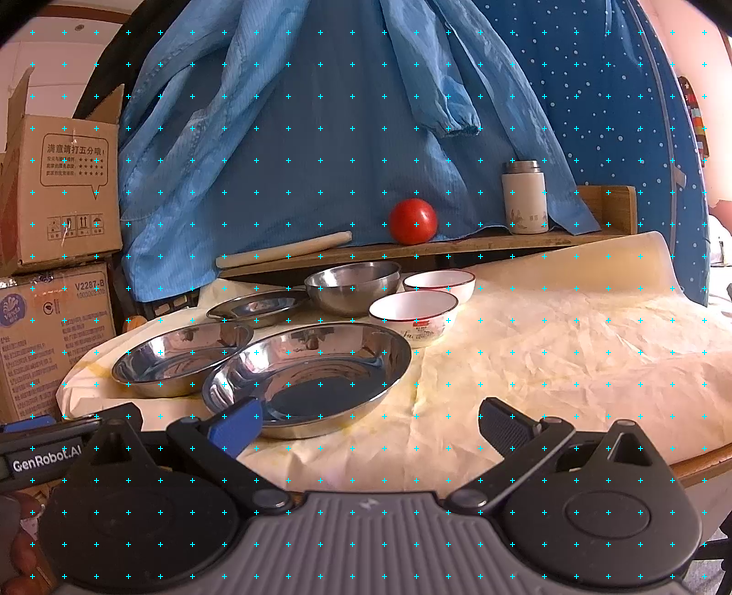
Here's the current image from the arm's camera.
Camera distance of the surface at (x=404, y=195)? 0.501 meters
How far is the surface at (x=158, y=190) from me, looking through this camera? 0.366 meters
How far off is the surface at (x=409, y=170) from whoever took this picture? 0.476 meters
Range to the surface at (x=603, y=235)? 0.389 meters
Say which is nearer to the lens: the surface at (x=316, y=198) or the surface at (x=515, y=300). The surface at (x=515, y=300)
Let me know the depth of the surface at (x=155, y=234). 0.419 meters
